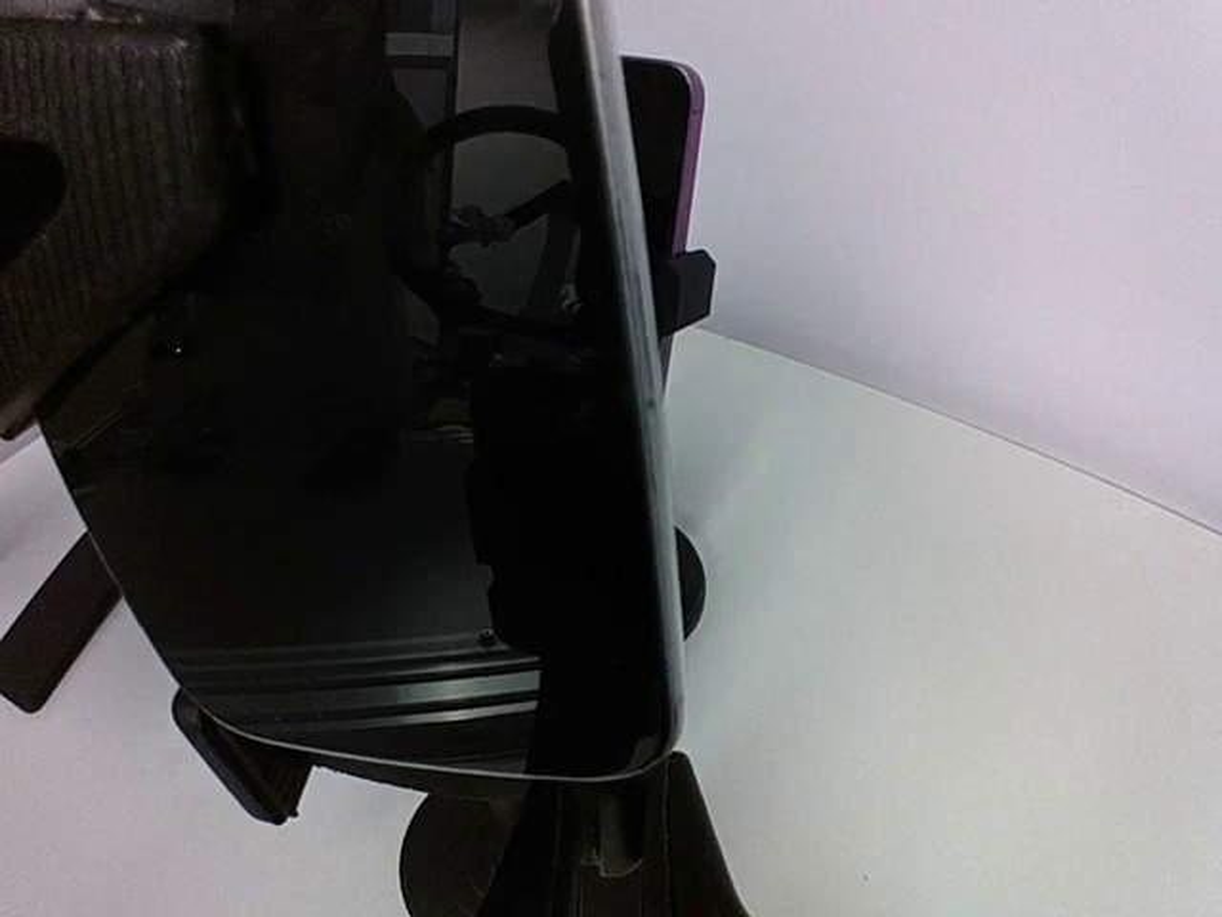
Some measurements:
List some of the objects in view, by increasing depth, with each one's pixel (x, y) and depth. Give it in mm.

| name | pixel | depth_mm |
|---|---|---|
| black smartphone | [380, 478] | 58 |
| purple smartphone | [665, 98] | 183 |

